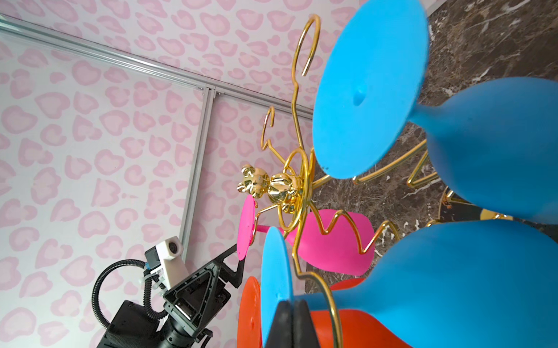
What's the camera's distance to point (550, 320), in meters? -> Around 0.111 meters.
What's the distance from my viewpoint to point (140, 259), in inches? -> Around 28.5 inches.
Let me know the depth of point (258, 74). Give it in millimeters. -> Around 789 millimeters.
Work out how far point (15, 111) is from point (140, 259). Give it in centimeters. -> Around 50.2 centimeters.
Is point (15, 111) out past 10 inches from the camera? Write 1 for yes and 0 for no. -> 1
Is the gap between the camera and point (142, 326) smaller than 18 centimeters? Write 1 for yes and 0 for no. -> 0
